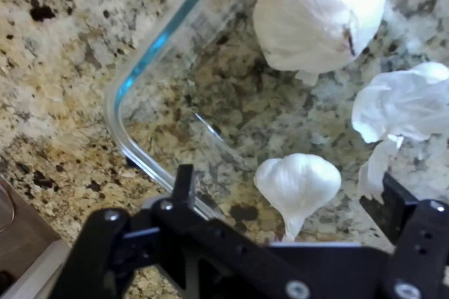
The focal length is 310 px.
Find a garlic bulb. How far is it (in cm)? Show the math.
Location: (315, 32)
Opposite edges: (259, 42), (368, 42)
Size in pixels = 368 - 259 = 109 px
Physical size ≈ 5.3 cm
Depth = focal length * physical size / size in pixels = 310 * 5.3 / 109 = 15.1 cm
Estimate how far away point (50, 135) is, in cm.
24.8
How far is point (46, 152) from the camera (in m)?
0.256
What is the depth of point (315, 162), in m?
0.181
